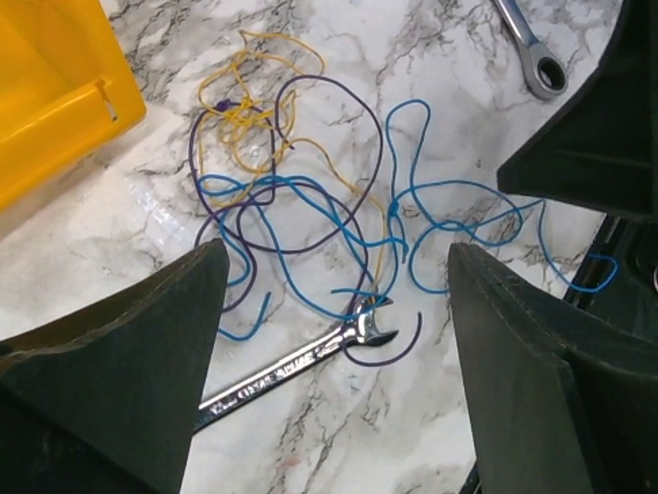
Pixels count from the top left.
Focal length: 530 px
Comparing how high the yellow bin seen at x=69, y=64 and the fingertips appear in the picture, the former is higher.
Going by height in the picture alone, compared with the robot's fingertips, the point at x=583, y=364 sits lower.
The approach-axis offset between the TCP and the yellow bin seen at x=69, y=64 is 12.1 centimeters.
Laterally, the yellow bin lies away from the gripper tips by 13.0 centimeters left.
